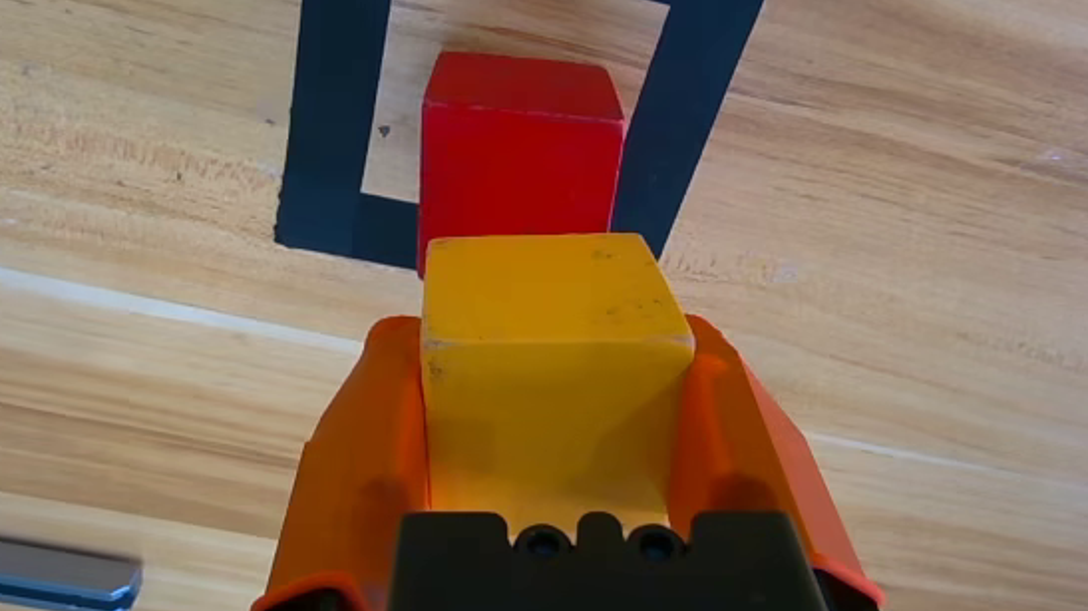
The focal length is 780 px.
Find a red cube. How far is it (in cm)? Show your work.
Pixel: (522, 164)
Endpoints: (419, 161), (620, 167)
Apparent size = sqrt((620 - 419)**2 + (167 - 161)**2) = 201 px
Real size ~ 3.9 cm
Distance = focal length * real size / apparent size = 780 * 3.9 / 201 = 15.1 cm
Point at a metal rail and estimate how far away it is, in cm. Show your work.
Pixel: (4, 562)
Endpoints: (0, 602), (10, 538)
Apparent size = sqrt((10 - 0)**2 + (602 - 538)**2) = 65 px
Real size ~ 2.2 cm
Distance = focal length * real size / apparent size = 780 * 2.2 / 65 = 26.4 cm
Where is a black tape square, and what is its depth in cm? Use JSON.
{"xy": [343, 44], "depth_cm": 18.3}
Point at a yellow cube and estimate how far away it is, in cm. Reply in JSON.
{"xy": [551, 353], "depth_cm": 12.0}
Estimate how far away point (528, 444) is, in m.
0.129
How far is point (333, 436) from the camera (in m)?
0.111
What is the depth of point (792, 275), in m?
0.214
